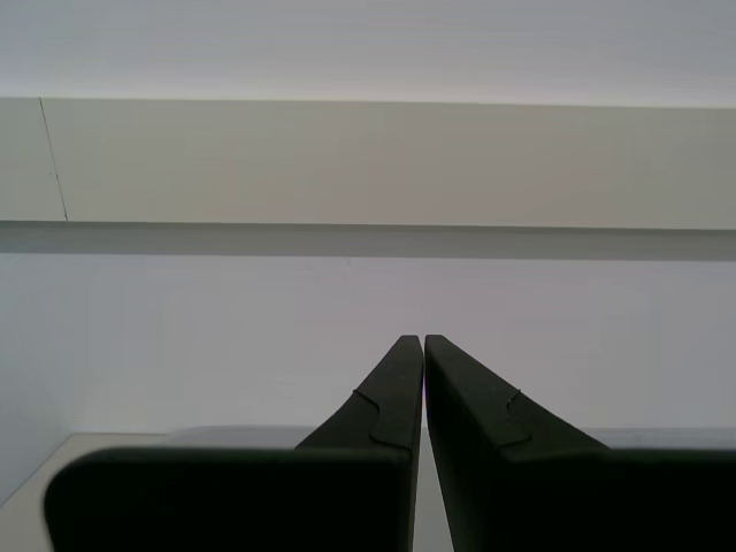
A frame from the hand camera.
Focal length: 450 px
Input: Check whether the distance from the camera to point (602, 405) is below 10 inches.
Output: No
Input: What's the difference between how far point (140, 349) is and how far point (489, 177) is from the camera?
Output: Roughly 4.4 inches
Input: How far off is point (516, 238) from whoever took this picture?
Output: Roughly 20.4 inches
Input: How much distance separates the camera from point (169, 271)?
Output: Roughly 21.0 inches
Input: What is the true 3D distance from point (40, 133) to point (169, 271)?
Output: Roughly 7.3 inches
Input: Work out how far point (40, 133) is from the camera's viewpoint.
Output: Roughly 17.4 inches
Input: At what distance from the camera does point (215, 63) appear?
Output: Roughly 17.4 inches
